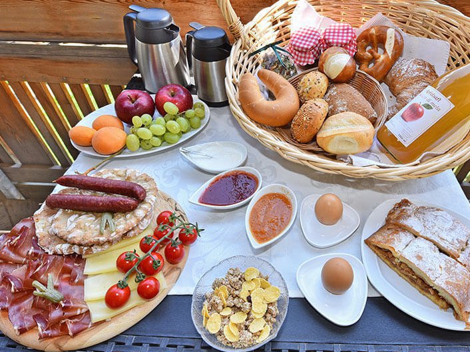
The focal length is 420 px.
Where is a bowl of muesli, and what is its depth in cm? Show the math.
Pixel: (239, 304)
Opposite edges: (204, 340), (275, 269)
Apparent span = sqrt((275 - 204)**2 + (340 - 269)**2) = 100 px
Actual span ~ 13.4 cm
Distance = focal length * actual span / apparent span = 420 * 13.4 / 100 = 56.3 cm
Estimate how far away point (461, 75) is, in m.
0.744
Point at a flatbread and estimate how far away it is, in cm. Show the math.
Pixel: (88, 223)
Opposite edges: (38, 242), (156, 194)
Apparent span = sqrt((156 - 38)**2 + (242 - 194)**2) = 127 px
Actual span ~ 19.0 cm
Distance = focal length * actual span / apparent span = 420 * 19.0 / 127 = 62.8 cm
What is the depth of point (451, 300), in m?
0.564
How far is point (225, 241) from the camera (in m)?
0.666
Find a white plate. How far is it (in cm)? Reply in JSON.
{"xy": [421, 302], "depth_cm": 58.5}
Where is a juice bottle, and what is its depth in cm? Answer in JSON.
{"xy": [447, 102], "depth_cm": 68.2}
